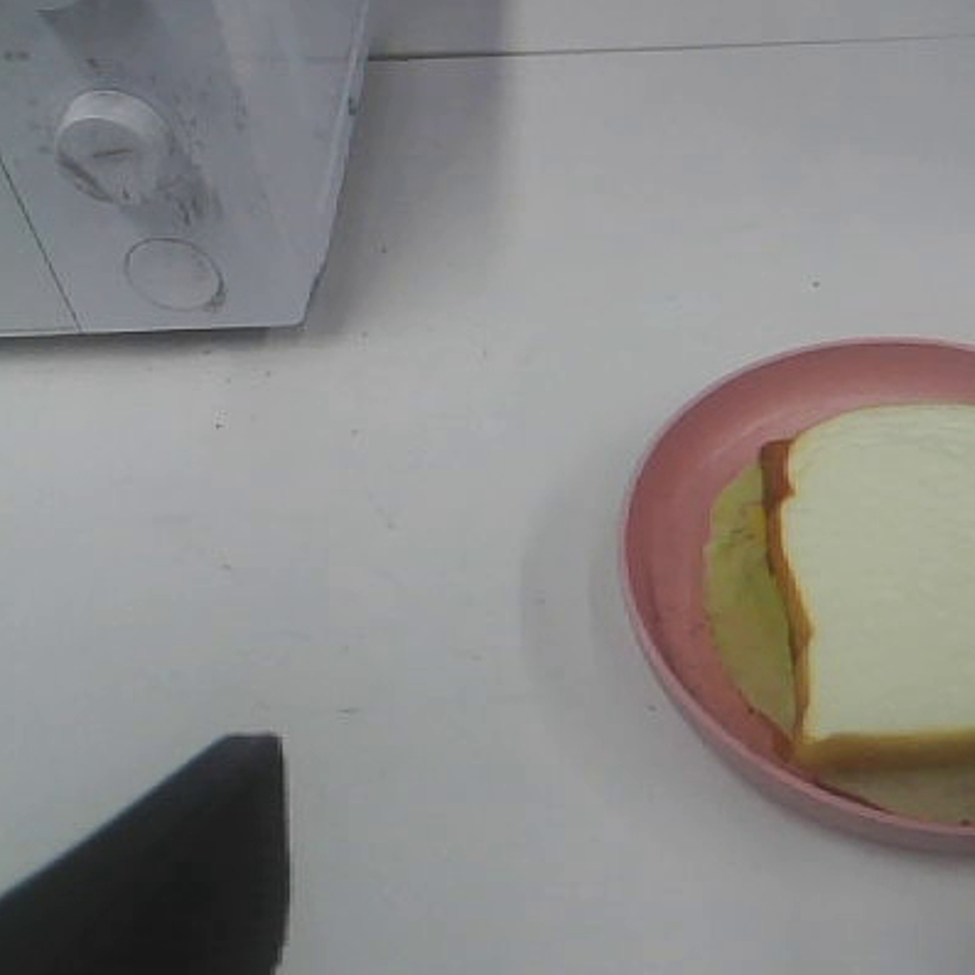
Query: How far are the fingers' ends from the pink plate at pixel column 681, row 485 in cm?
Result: approximately 33.1 centimetres
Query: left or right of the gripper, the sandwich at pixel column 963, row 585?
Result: right
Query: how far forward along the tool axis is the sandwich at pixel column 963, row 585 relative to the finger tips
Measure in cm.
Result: approximately 24.0 centimetres
